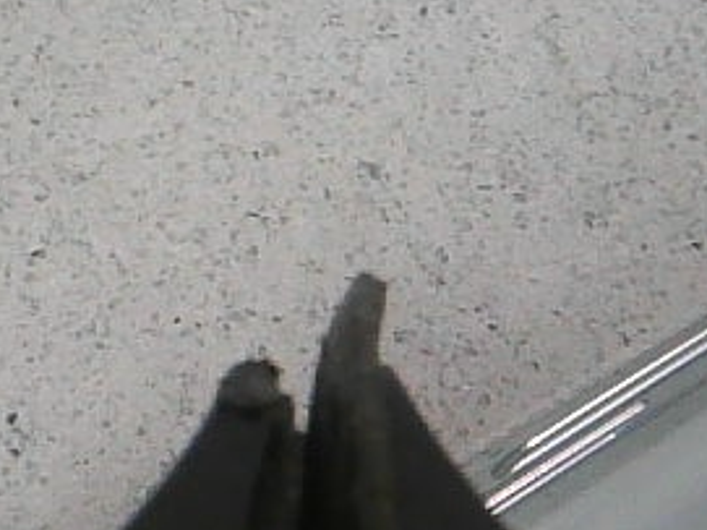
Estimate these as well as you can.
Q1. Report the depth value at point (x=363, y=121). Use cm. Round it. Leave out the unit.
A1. 34

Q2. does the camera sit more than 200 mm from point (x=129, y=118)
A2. Yes

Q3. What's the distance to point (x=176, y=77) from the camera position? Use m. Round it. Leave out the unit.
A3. 0.34

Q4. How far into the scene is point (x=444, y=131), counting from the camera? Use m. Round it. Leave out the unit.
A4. 0.34

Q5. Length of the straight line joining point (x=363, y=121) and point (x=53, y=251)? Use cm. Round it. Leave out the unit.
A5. 9

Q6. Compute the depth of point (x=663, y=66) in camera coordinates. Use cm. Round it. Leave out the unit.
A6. 36

